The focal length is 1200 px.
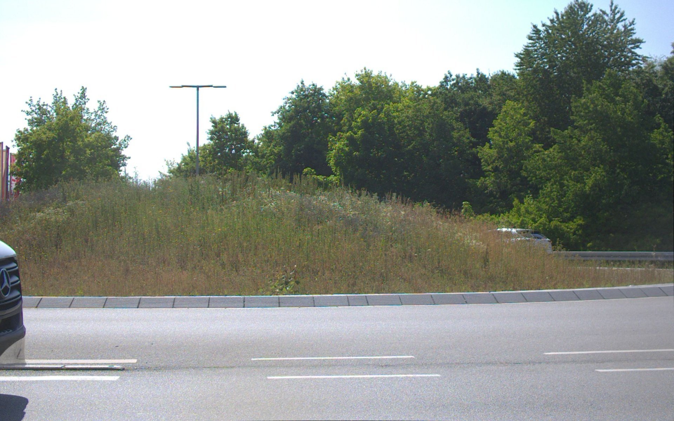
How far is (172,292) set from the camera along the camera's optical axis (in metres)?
21.9

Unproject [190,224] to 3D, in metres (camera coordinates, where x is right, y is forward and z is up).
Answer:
(-3.20, 26.74, -0.39)

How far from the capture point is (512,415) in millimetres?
8517

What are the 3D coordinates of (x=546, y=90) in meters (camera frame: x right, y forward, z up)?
(12.78, 72.55, 6.93)

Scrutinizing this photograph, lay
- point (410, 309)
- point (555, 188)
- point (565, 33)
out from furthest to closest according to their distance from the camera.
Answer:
point (565, 33) > point (555, 188) > point (410, 309)

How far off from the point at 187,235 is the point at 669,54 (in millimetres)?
59734

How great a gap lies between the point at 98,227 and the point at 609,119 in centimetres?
3375

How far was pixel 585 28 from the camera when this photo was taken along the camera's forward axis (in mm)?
73117

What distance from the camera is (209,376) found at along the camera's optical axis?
10415 millimetres

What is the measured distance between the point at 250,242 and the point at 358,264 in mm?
2746

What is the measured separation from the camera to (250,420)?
8.31m

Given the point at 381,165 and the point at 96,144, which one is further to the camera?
the point at 96,144

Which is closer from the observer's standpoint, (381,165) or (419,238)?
(419,238)

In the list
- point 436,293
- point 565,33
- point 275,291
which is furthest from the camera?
point 565,33

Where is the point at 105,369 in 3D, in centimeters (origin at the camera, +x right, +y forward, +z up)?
(-202, 1064, -143)

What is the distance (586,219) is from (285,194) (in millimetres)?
26311

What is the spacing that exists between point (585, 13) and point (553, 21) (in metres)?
2.86

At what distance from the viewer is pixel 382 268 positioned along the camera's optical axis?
2343cm

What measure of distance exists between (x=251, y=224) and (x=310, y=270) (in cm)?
305

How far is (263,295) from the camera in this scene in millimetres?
18913

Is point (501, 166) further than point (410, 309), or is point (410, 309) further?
point (501, 166)

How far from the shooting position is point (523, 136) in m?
67.3

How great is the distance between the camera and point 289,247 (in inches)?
974
